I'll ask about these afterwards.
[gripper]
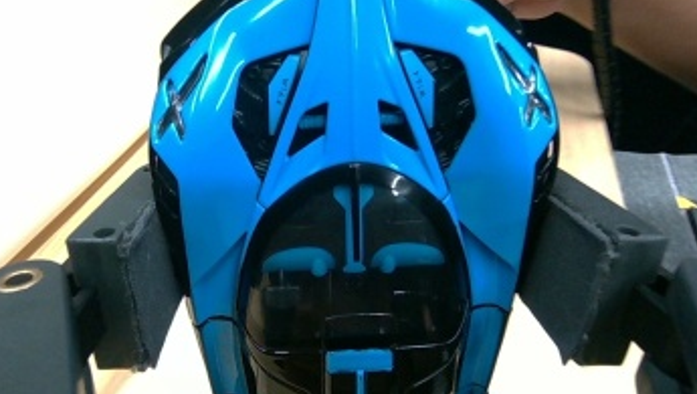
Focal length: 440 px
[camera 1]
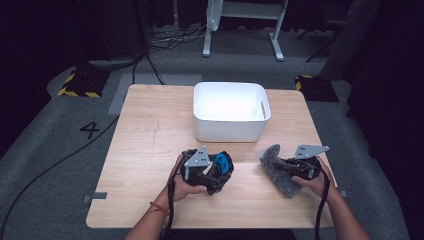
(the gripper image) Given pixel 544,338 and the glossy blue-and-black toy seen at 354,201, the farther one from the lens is pixel 544,338.
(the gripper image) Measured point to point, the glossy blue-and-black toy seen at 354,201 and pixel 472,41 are 31 millimetres apart.
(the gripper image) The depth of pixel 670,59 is 363 millimetres.
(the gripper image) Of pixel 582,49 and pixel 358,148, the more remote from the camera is pixel 582,49.
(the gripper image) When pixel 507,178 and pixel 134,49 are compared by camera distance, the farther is pixel 134,49.
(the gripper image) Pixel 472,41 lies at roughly 70 millimetres from the camera.
